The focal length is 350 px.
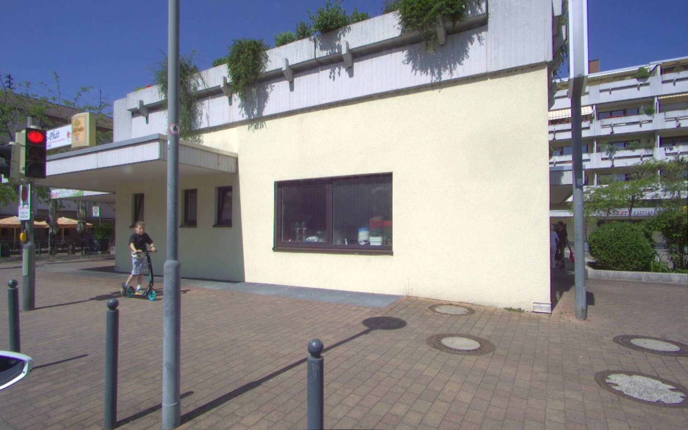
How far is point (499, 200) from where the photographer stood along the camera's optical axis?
6005 millimetres

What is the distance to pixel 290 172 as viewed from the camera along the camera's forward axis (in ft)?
26.5

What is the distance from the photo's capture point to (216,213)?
9.26 metres

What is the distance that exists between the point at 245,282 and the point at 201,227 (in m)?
2.05

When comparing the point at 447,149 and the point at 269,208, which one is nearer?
the point at 447,149

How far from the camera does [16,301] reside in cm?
662

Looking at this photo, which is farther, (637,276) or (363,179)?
(637,276)

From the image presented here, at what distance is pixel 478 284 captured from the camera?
609cm

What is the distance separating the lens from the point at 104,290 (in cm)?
766

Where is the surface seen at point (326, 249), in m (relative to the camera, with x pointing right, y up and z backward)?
(-0.38, -0.59, -7.56)

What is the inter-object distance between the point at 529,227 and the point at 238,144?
6763 millimetres

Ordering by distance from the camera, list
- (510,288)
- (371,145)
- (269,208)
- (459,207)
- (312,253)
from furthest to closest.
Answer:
(269,208) → (312,253) → (371,145) → (459,207) → (510,288)

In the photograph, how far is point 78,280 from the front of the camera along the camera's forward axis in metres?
9.10

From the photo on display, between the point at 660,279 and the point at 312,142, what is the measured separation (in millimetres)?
9891

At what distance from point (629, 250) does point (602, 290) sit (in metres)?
2.57

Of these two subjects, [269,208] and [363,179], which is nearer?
[363,179]

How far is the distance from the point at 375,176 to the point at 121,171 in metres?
6.47

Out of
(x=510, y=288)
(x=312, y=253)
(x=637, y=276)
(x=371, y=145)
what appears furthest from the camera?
(x=637, y=276)

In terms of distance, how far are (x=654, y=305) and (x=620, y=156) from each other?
29370mm

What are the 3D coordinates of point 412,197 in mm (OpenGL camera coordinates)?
(1300, 433, -6701)

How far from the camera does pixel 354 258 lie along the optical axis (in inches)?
285

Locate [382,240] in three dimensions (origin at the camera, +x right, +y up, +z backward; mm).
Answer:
(784, -380, -7189)

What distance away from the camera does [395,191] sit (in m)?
6.84
